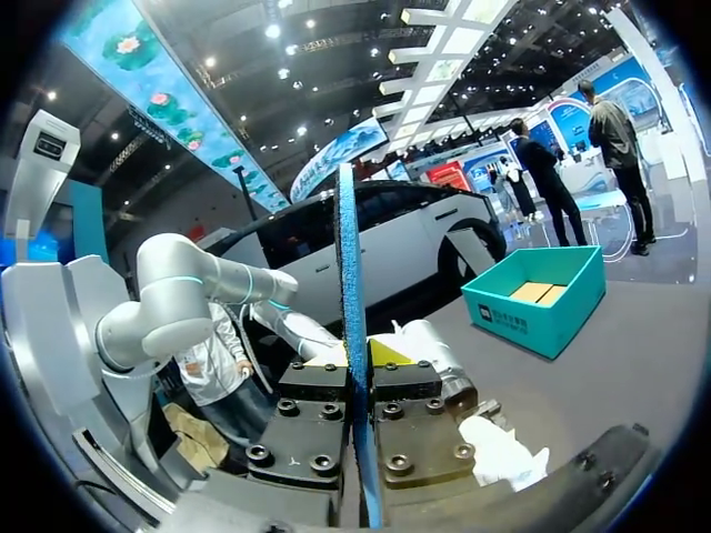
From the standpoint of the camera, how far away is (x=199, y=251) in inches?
13.92

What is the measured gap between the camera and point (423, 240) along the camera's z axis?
267.8 cm

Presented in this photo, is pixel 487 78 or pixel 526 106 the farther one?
pixel 526 106

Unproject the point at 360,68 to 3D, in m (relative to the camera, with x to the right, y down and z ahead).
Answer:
(-0.006, -4.924, 4.741)

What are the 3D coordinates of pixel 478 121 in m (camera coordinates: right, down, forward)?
(4.622, -5.294, 7.339)

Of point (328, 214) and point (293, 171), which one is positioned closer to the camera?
point (328, 214)

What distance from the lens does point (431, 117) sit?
720.3cm

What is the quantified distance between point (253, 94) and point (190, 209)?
361.8 centimetres

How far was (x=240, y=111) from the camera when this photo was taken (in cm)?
460.1

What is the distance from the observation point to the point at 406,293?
8.736 feet

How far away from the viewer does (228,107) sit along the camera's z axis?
169.20 inches

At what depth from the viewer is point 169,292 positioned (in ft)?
0.84

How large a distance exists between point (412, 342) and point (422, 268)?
2.28 m

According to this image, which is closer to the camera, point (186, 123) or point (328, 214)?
point (328, 214)

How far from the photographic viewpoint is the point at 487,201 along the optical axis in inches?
112.90

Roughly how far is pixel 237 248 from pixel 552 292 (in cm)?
284.9

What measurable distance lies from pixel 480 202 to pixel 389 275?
5.212ft
